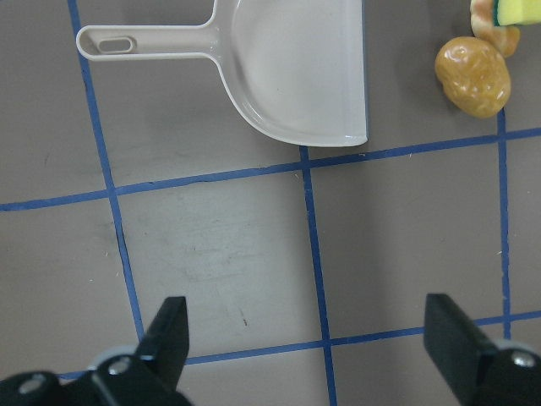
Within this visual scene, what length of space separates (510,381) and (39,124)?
524 mm

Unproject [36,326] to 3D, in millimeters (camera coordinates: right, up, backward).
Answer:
(-314, -162, -515)

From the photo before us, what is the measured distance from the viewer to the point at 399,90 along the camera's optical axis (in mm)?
468

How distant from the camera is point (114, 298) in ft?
1.670

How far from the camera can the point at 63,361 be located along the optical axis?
0.524 meters

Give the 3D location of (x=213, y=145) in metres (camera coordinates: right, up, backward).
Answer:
(-0.077, 0.067, -0.476)

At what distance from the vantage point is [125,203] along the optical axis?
0.487m

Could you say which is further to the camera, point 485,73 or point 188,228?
point 188,228

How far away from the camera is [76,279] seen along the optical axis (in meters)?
0.504

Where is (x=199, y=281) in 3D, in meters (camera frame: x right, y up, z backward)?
(-0.099, -0.102, -0.506)

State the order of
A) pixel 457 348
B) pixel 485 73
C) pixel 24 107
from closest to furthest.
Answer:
pixel 457 348 → pixel 485 73 → pixel 24 107

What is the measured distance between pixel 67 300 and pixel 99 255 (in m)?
0.076

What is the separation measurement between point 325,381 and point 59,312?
1.190ft

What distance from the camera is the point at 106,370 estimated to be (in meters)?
0.095

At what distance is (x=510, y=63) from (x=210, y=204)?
15.64 inches

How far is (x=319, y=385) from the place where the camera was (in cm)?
53.5

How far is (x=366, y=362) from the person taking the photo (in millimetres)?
529

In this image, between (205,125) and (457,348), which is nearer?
(457,348)

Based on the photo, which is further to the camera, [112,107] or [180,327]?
[112,107]

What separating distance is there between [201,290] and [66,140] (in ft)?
0.807

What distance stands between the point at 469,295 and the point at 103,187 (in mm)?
485

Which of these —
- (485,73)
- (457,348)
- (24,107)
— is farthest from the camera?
(24,107)

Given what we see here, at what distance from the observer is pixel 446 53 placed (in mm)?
430
